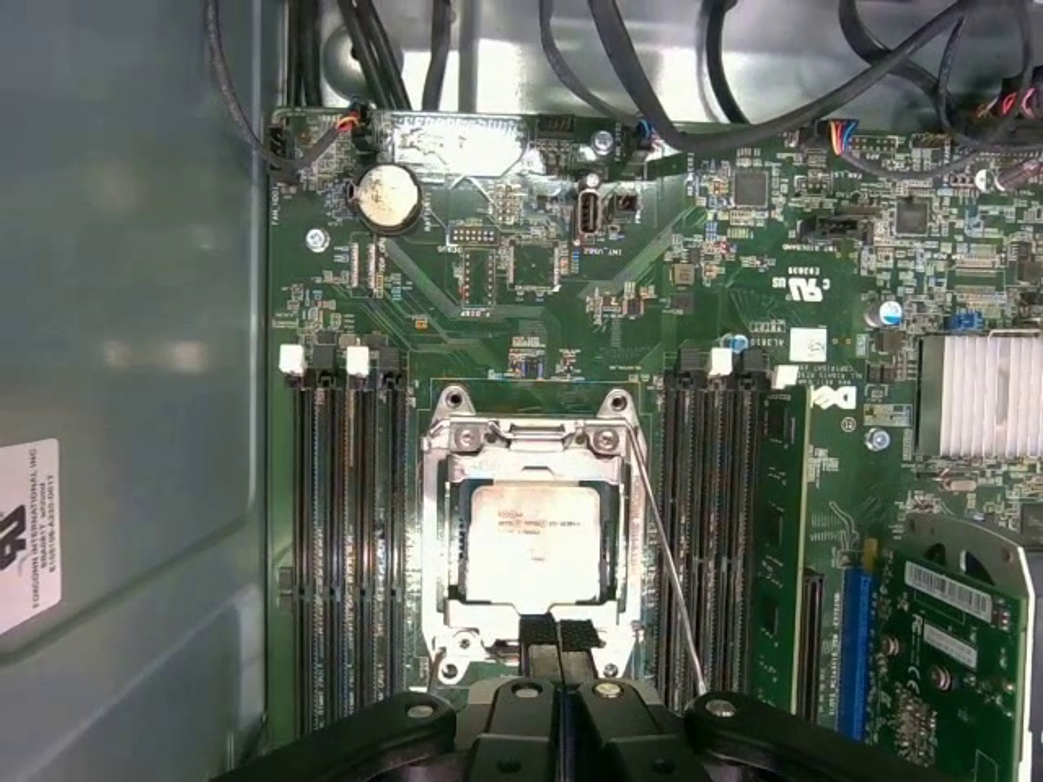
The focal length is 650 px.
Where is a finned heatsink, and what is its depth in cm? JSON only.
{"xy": [980, 382], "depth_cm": 22.2}
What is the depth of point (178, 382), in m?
0.16
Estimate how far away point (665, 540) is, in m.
0.23
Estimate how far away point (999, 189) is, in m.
0.23
